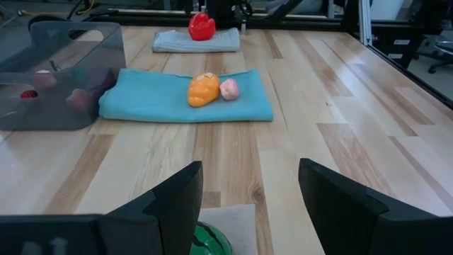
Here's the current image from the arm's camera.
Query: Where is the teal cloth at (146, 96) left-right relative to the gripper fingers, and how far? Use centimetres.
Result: left by 13.1 centimetres
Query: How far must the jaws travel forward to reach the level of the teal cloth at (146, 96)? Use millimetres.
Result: 233 millimetres
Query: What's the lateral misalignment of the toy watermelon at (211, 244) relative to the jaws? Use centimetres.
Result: left by 1.9 centimetres
